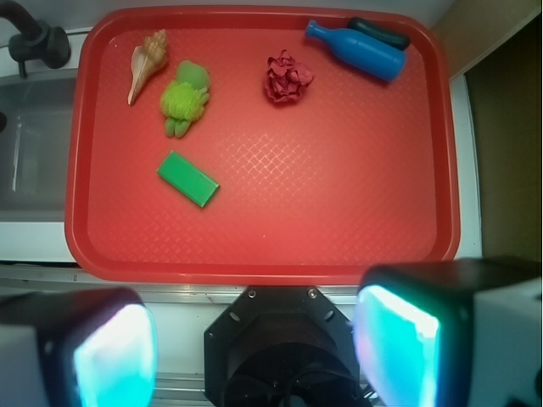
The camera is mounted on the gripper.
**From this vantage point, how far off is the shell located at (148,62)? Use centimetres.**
29 cm

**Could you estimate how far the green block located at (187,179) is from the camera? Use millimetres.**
292 mm

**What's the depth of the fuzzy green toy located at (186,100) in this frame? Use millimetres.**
283 mm

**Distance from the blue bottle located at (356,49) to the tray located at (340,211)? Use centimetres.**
18 cm

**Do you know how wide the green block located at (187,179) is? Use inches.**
1 in

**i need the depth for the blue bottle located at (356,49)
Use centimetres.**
29 cm

